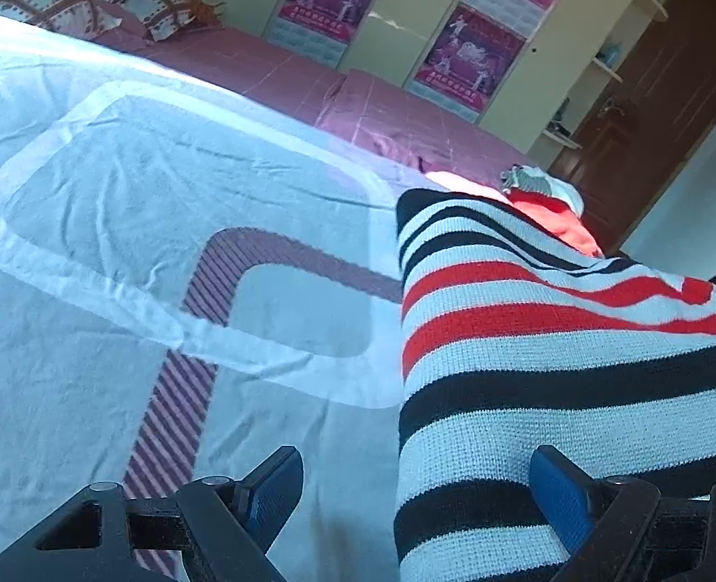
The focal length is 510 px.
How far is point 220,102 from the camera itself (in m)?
0.42

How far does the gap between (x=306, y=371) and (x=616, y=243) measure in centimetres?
373.8

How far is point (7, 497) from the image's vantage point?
0.12 m

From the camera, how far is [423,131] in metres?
1.56

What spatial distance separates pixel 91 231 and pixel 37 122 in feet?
0.46

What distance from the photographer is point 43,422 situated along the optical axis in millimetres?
149

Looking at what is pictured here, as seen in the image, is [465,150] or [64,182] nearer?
[64,182]

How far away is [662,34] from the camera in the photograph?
248.6cm

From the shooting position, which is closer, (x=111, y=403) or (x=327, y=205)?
(x=111, y=403)

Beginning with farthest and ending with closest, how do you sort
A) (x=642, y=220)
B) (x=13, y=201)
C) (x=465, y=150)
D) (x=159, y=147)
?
1. (x=642, y=220)
2. (x=465, y=150)
3. (x=159, y=147)
4. (x=13, y=201)

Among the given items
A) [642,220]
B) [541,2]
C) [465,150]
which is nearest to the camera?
[465,150]

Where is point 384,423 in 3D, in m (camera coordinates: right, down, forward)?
(0.011, 0.057, 0.216)

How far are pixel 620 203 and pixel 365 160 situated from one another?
334.4 cm

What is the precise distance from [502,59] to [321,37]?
0.90 metres

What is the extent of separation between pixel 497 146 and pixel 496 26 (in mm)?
836

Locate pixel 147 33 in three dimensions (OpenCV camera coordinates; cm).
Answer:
(-67.6, -80.9, 136.2)

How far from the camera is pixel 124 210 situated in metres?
0.25

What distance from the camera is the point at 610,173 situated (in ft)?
10.17

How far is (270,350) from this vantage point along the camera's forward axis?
218 mm

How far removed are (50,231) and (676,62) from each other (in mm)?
3508

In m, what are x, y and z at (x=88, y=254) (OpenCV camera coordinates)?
(-0.124, -0.019, 0.212)

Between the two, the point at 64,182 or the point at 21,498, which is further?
the point at 64,182

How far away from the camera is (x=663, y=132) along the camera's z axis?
2.88 metres
